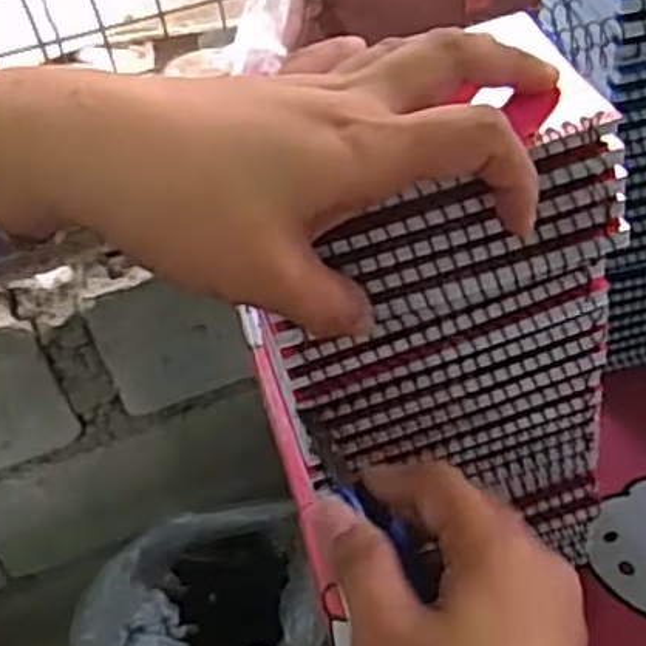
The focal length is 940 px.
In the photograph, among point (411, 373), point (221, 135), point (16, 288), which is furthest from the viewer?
point (16, 288)

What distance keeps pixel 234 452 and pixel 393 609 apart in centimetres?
93.1

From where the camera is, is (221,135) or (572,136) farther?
(572,136)

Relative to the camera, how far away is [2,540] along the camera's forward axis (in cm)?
117.9

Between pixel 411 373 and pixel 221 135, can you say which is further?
pixel 411 373

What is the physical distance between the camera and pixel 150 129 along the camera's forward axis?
253 mm

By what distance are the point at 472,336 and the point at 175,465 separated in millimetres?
878

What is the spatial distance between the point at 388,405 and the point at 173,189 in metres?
0.149

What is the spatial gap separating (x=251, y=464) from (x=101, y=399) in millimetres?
226

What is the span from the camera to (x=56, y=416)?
1.085m

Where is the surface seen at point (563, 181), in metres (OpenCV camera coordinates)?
(0.082, -0.048, 0.313)

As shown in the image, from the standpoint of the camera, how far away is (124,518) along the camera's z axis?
4.005 ft

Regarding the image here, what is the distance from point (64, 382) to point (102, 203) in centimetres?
83.7

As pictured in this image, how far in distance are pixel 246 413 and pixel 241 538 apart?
0.555ft

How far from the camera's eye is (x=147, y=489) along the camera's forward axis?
1.200 m

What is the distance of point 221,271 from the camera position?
269mm

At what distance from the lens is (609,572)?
19.55 inches

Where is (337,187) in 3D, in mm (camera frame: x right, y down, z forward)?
(4, -38, 265)

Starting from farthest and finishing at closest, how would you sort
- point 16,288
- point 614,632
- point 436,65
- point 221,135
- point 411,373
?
point 16,288
point 614,632
point 411,373
point 436,65
point 221,135

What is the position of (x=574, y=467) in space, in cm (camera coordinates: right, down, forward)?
(11.7, 6.7, 43.3)

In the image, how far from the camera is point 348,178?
0.869 feet

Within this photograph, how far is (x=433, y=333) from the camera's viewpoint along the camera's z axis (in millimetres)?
354
